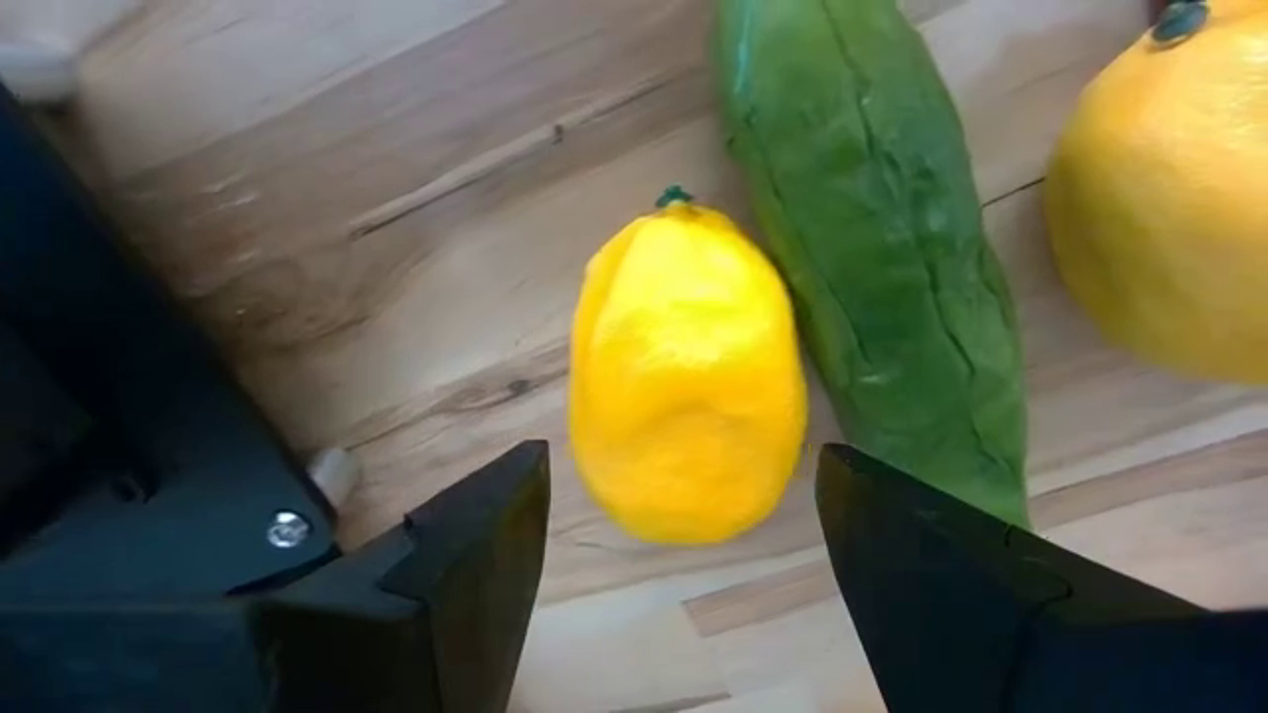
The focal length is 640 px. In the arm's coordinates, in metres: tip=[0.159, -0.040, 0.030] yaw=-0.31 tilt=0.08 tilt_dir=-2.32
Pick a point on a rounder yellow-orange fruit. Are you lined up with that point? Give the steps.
Rounder yellow-orange fruit: pixel (1171, 189)
Spot straight below the gripper: (694, 429)
Offset right in the image ≈ 0.070 m
Offset up in the image ≈ 0.047 m
Image right, in the arm's axes = (cos(yaw), sin(yaw)) = (cos(-0.31), sin(-0.31)) = (0.952, -0.305)
Image up, in the arm's axes = (-sin(yaw), cos(yaw)) = (0.305, 0.952)
Move = offset right * image right + offset up * image up = 0.070 * (0.952, -0.305) + 0.047 * (0.305, 0.952) = (0.081, 0.023) m
Target = tip + move = (0.159, -0.040) + (0.081, 0.023) = (0.240, -0.017) m
Distance to move = sqrt(0.081^2 + 0.023^2) = 0.084 m
Lined up (within 0.02 m)? 0.084 >= 0.02, so no
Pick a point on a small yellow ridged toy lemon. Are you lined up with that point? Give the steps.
Small yellow ridged toy lemon: pixel (686, 377)
Spot straight below the gripper: (694, 429)
Offset right in the image ≈ -0.001 m
Offset up in the image ≈ 0.011 m
Image right, in the arm's axes = (cos(yaw), sin(yaw)) = (cos(-0.31), sin(-0.31)) = (0.952, -0.305)
Image up, in the arm's axes = (-sin(yaw), cos(yaw)) = (0.305, 0.952)
Move = offset right * image right + offset up * image up = -0.001 * (0.952, -0.305) + 0.011 * (0.305, 0.952) = (0.002, 0.011) m
Target = tip + move = (0.159, -0.040) + (0.002, 0.011) = (0.161, -0.029) m
Distance to move = sqrt(0.002^2 + 0.011^2) = 0.011 m
Lined up (within 0.02 m)? 0.011 < 0.02, so yes
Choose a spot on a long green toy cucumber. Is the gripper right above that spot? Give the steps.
Long green toy cucumber: pixel (884, 258)
Spot straight below the gripper: (694, 429)
Offset right in the image ≈ 0.031 m
Offset up in the image ≈ 0.033 m
Image right, in the arm's axes = (cos(yaw), sin(yaw)) = (cos(-0.31), sin(-0.31)) = (0.952, -0.305)
Image up, in the arm's axes = (-sin(yaw), cos(yaw)) = (0.305, 0.952)
Move = offset right * image right + offset up * image up = 0.031 * (0.952, -0.305) + 0.033 * (0.305, 0.952) = (0.040, 0.022) m
Target = tip + move = (0.159, -0.040) + (0.040, 0.022) = (0.199, -0.018) m
Distance to move = sqrt(0.040^2 + 0.022^2) = 0.046 m
Lined up (within 0.02 m)? 0.046 >= 0.02, so no
